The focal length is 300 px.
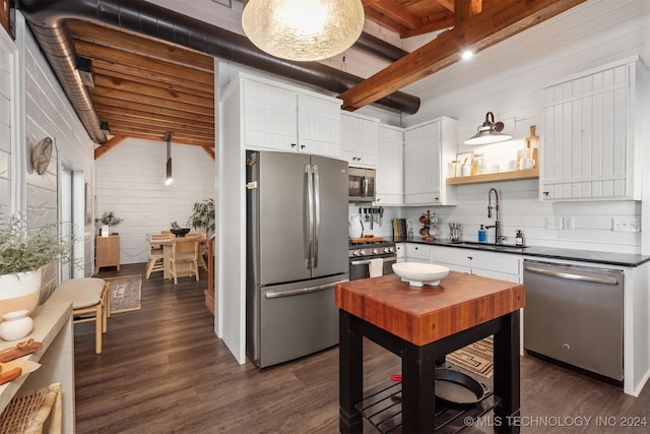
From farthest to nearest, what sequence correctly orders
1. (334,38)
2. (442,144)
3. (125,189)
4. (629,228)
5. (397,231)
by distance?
(125,189) → (397,231) → (442,144) → (629,228) → (334,38)

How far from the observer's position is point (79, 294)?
109 inches

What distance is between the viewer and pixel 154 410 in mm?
2031

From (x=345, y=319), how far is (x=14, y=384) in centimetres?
134

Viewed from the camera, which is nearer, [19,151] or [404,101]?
[19,151]

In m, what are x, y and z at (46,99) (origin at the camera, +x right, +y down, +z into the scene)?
(-2.63, -1.11, 2.82)

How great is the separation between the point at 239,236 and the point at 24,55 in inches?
79.3

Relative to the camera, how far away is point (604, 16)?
2.71 m

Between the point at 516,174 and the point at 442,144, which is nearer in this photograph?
the point at 516,174

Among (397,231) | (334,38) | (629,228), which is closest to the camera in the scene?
(334,38)

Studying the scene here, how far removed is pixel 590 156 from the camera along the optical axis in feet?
8.45

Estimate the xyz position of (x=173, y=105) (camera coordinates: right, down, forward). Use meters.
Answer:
(-2.75, -2.02, 5.42)

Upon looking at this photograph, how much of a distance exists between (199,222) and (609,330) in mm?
8478

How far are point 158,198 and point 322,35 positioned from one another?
318 inches

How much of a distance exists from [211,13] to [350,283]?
3243mm

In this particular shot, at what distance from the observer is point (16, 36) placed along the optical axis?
6.82 ft

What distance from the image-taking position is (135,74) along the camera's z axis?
165 inches

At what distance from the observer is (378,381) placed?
7.74ft

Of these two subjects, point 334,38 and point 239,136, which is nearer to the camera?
point 334,38

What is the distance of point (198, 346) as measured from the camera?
300cm

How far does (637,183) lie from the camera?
2.42 meters

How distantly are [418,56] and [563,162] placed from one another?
5.38ft

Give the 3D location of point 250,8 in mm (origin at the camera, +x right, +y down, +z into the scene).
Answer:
(-368, -1027, 1479)
